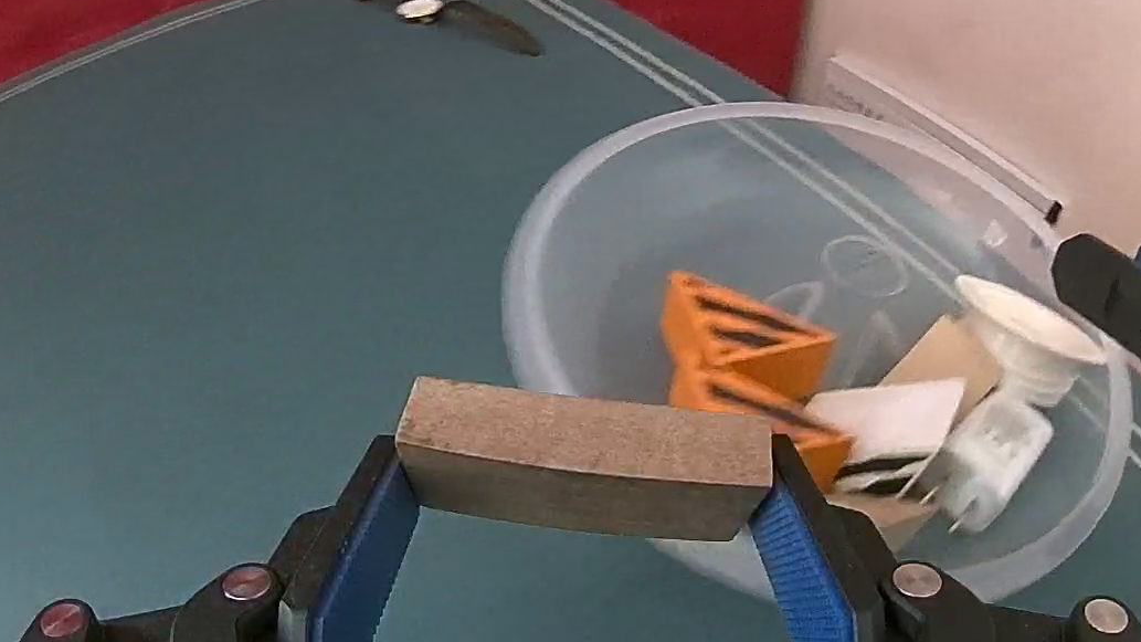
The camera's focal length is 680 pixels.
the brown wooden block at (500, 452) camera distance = 10 cm
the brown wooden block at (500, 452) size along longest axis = 6 cm
